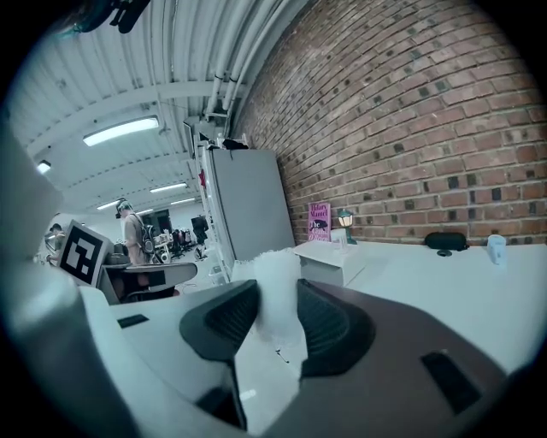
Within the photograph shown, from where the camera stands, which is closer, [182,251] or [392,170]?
[392,170]

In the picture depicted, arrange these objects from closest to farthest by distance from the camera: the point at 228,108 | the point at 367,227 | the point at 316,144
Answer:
1. the point at 367,227
2. the point at 316,144
3. the point at 228,108

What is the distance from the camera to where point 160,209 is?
354.0 centimetres

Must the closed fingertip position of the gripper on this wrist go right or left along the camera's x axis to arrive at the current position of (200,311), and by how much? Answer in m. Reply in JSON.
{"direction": "left", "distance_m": 0.030}

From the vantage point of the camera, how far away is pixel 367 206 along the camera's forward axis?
1.805ft

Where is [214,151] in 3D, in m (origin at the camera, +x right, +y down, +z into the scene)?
(-0.411, -0.439, 0.765)

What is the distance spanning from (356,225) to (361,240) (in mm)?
87

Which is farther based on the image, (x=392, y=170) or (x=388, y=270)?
(x=392, y=170)

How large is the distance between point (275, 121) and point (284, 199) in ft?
2.327

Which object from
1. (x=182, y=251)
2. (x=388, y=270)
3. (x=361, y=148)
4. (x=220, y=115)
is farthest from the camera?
(x=182, y=251)

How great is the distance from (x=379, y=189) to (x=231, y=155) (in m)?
0.899

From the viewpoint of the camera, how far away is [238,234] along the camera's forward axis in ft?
2.724

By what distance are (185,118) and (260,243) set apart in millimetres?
2508

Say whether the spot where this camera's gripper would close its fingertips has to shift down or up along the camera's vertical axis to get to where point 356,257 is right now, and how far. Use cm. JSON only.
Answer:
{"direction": "down", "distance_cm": 7.5}

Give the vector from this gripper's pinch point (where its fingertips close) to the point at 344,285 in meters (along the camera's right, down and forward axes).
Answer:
(0.207, 0.145, 0.219)

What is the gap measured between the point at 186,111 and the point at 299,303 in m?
2.740

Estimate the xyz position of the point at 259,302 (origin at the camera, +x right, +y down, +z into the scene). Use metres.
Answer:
(-0.013, 0.071, 0.096)

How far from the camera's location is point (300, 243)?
43.19 inches

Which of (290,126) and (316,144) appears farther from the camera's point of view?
(290,126)

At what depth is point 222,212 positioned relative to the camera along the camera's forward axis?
784 millimetres

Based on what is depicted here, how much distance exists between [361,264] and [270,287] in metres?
0.418

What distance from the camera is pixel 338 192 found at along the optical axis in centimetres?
67.9

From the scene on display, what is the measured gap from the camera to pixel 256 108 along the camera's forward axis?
118.9 centimetres

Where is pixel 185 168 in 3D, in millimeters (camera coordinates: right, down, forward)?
(-2586, -1421, 3168)

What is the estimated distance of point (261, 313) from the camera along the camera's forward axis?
3.74 inches

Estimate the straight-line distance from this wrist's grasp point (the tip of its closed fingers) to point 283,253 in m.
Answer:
0.026

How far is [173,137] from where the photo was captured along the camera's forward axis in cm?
195.8
